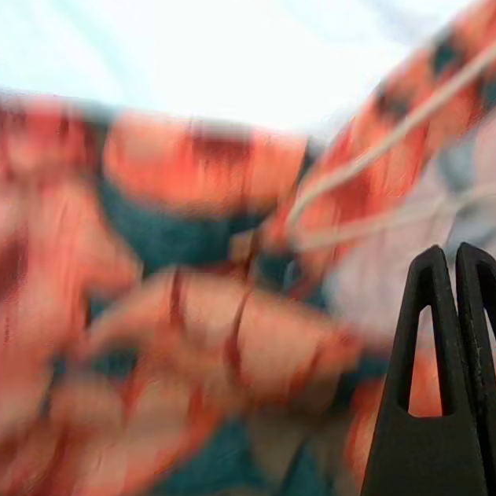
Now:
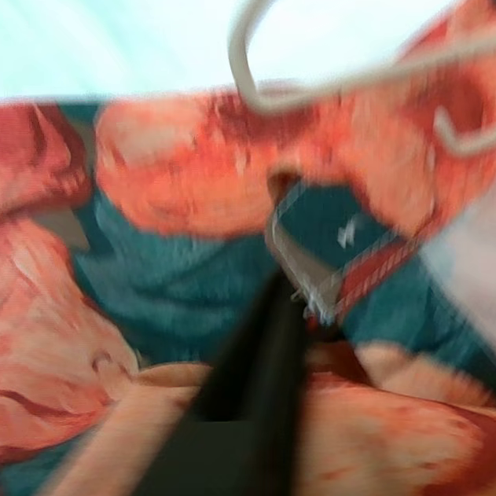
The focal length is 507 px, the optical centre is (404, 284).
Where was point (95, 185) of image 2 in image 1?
[99, 164]
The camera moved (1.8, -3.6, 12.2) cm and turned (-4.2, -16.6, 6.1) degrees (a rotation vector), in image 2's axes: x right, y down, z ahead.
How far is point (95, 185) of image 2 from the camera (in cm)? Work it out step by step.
In image 1: (99, 164)
Lens distortion: small
Without the rotation = (99, 164) rotated by (4.2, 16.6, -6.1) degrees = (259, 163)
Parallax in x = 259 - 95 = 164 px
Pixels from centre = 259 - 404 = -145 px
Depth = (focal length * move right - pixels from centre * move ahead) / parallax = (507 * 1.8 - (-145) * 12.2) / 164 = (912.6 - (-1769)) / 164 = 2681.6 / 164 = 16.4 cm
